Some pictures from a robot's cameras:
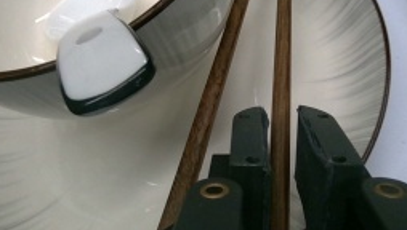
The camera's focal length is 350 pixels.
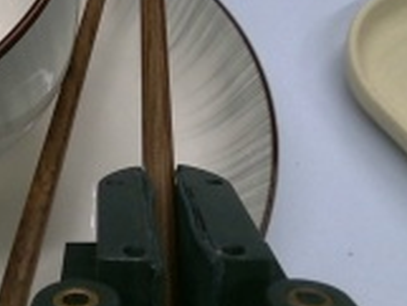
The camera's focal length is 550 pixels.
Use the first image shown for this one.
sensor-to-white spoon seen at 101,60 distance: 0.070 metres
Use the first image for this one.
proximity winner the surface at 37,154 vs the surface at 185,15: The surface at 185,15
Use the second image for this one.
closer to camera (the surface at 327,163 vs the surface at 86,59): The surface at 86,59
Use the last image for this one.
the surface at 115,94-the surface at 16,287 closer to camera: The surface at 16,287
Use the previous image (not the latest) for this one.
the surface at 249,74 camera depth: 0.154 metres
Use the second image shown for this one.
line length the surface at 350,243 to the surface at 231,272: 0.101 metres
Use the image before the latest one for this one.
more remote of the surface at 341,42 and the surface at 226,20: The surface at 341,42
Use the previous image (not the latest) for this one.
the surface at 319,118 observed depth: 0.088 metres
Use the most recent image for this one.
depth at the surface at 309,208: 0.173 metres
